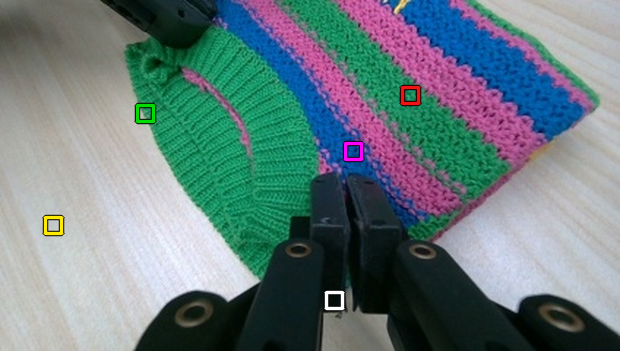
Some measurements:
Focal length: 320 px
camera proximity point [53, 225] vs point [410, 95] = point [410, 95]
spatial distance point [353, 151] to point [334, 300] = 4.4 cm
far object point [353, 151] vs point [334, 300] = point [353, 151]
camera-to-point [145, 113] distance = 14.2 cm
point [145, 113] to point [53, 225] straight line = 6.2 cm
